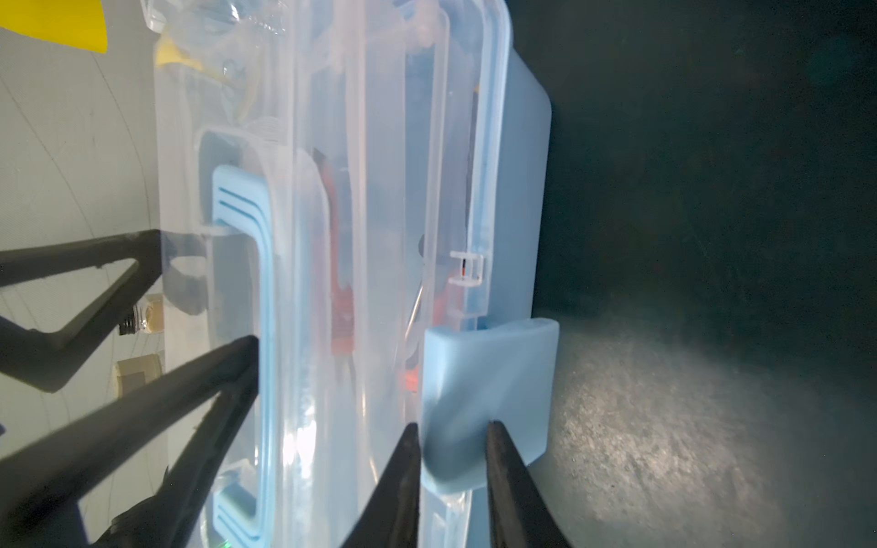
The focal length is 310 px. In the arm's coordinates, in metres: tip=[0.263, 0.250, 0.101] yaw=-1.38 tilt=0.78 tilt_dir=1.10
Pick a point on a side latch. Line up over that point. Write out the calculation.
Side latch: pixel (493, 374)
Where the gripper would land: (442, 446)
Gap right in the picture ~ 0.013 m
Gap up in the picture ~ 0.021 m
Picture right, in the arm's axes = (cos(yaw), sin(yaw)) = (cos(-1.38), sin(-1.38)) = (0.190, -0.982)
Picture up, in the arm's axes = (-sin(yaw), cos(yaw)) = (0.982, 0.190)
Move = gap right * picture right + gap up * picture up = 0.013 * (0.190, -0.982) + 0.021 * (0.982, 0.190) = (0.023, -0.009) m
Target = tip + move = (0.263, 0.250) + (0.023, -0.009) = (0.286, 0.241) m
Distance to move = sqrt(0.023**2 + (-0.009)**2) = 0.025 m
Lined up before moving (within 0.02 m)? 0.025 >= 0.02, so no
